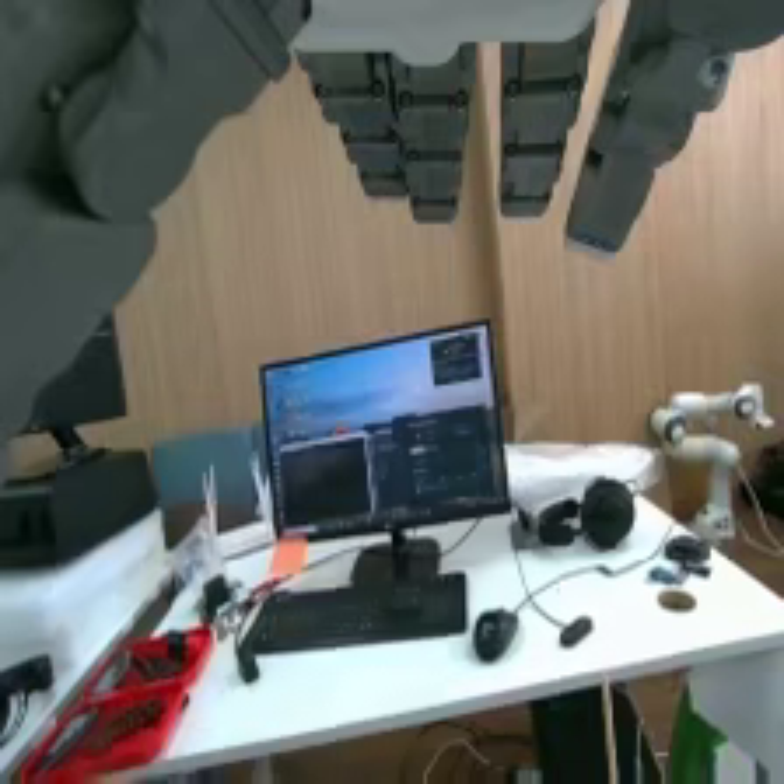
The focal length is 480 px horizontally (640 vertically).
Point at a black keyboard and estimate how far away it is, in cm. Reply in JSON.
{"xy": [432, 607], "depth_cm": 93.3}
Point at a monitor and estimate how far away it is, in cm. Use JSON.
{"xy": [393, 435], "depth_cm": 109.6}
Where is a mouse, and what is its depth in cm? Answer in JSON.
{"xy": [495, 631], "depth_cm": 80.1}
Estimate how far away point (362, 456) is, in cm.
110.7
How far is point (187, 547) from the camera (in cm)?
112.2
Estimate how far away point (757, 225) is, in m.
2.598
